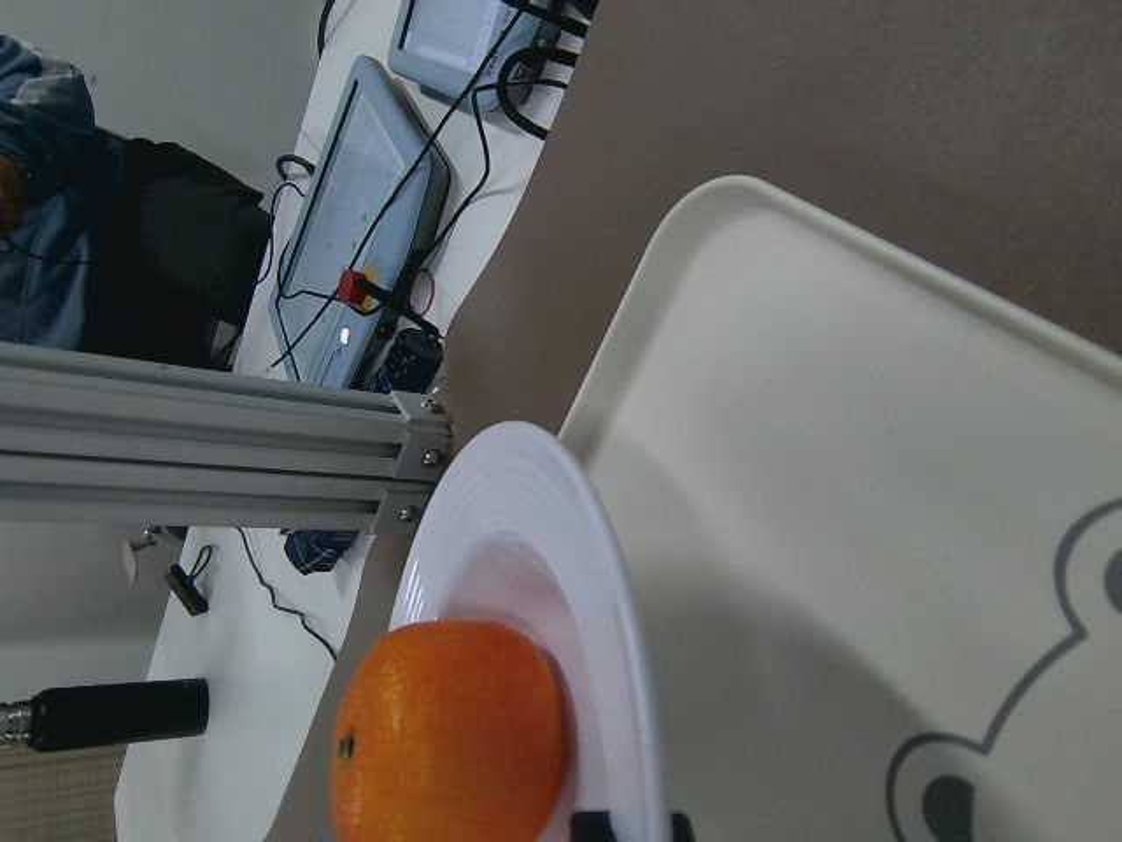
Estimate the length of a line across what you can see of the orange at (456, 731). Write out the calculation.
Physical size ≈ 5.4 cm
Endpoints: (335, 731), (565, 731)
Apparent size = 565 - 335 = 230 px
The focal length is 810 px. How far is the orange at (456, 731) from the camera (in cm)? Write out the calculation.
Depth = focal length · physical size / apparent size = 810 · 5.4 / 230 = 19.0 cm
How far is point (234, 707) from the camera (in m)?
0.960
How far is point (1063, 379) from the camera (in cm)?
18.0
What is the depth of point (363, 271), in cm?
70.3
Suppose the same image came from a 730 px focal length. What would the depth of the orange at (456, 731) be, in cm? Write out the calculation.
Depth = focal length · physical size / apparent size = 730 · 5.4 / 230 = 17.1 cm
